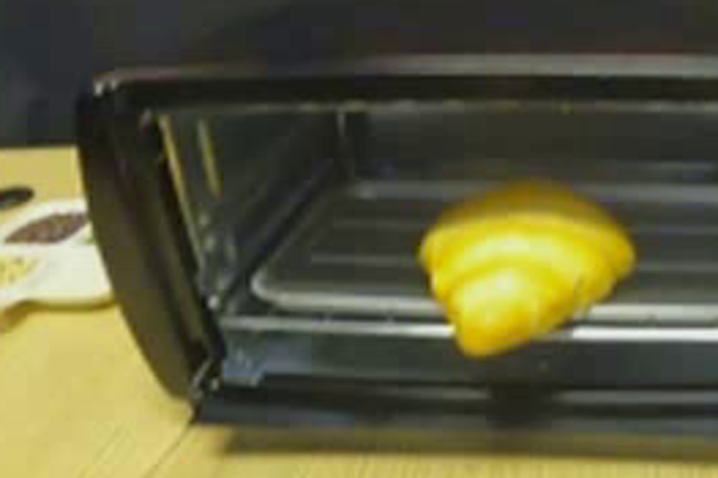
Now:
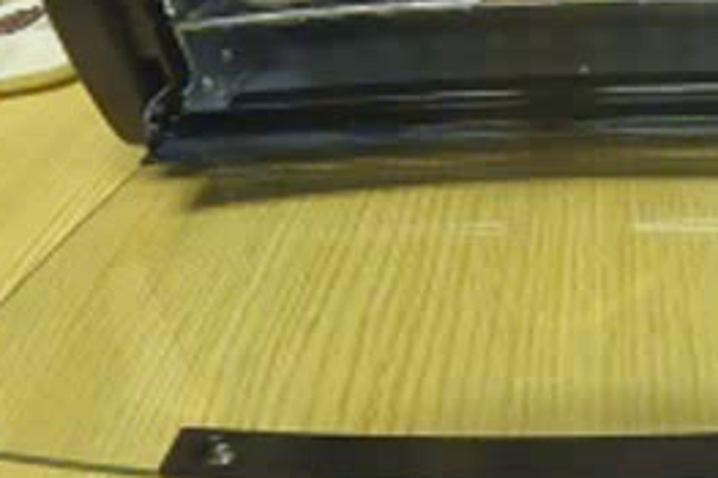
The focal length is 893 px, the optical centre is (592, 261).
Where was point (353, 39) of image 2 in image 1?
[358, 342]
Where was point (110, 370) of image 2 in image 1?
out of view
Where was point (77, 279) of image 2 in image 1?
out of view
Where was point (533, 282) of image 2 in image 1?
out of view
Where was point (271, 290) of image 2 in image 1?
out of view
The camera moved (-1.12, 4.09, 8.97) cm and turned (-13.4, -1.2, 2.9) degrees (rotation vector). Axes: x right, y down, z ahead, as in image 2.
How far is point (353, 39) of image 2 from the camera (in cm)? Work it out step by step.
Match in image 1: (358, 342)
Lens distortion: too large to triangulate
Estimated depth ≈ 29.4 cm
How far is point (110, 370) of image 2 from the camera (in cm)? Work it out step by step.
Match in image 1: out of view, so can't triangulate
Estimated depth ≈ 23.1 cm
